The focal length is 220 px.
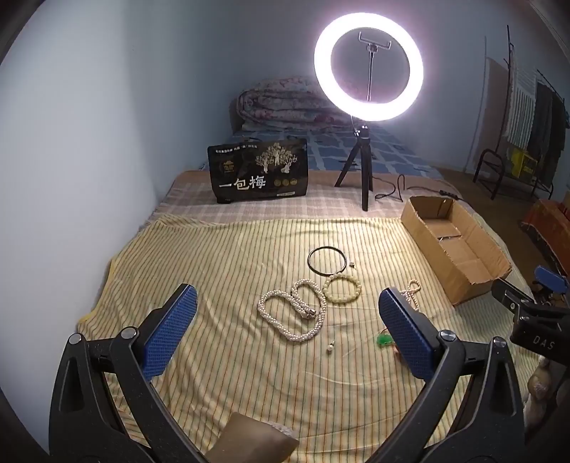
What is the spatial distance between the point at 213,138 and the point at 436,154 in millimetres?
1924

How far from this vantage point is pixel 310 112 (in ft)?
3.625

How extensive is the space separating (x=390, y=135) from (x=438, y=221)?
1.041 metres

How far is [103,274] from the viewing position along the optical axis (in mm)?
312

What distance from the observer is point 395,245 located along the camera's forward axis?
1.330ft

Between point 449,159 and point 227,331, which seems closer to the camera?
point 227,331

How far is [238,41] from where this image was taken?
105.3 centimetres

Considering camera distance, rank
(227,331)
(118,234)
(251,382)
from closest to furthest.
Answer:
(251,382), (227,331), (118,234)

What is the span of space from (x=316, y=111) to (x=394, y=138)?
20.92 inches

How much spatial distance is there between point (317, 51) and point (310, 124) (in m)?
0.844

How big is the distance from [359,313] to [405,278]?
117mm

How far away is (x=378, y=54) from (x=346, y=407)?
0.615 metres

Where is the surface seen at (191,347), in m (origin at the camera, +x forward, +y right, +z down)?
(0.247, -0.129, 0.168)

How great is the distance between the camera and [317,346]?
0.848 feet

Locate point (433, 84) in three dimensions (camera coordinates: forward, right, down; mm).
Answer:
(1257, 1257, -1196)

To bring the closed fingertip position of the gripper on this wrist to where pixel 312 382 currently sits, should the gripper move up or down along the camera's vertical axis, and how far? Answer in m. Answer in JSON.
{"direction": "down", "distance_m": 0.158}

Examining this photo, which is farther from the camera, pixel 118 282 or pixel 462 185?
pixel 462 185

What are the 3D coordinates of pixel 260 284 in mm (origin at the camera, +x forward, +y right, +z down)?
(340, -40, 95)

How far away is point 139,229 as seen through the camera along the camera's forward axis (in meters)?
0.437

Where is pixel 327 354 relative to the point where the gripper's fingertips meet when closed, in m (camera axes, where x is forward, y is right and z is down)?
(0.118, 0.056, 0.134)

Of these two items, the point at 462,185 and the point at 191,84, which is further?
the point at 462,185

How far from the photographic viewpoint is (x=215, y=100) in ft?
2.867

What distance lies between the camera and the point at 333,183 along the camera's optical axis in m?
0.614

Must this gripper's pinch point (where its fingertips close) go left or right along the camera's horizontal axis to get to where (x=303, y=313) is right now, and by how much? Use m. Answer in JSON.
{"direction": "right", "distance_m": 0.026}

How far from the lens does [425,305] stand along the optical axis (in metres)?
0.291

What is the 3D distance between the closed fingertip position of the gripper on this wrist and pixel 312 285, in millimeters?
218

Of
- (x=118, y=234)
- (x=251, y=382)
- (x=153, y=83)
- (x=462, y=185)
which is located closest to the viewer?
(x=251, y=382)
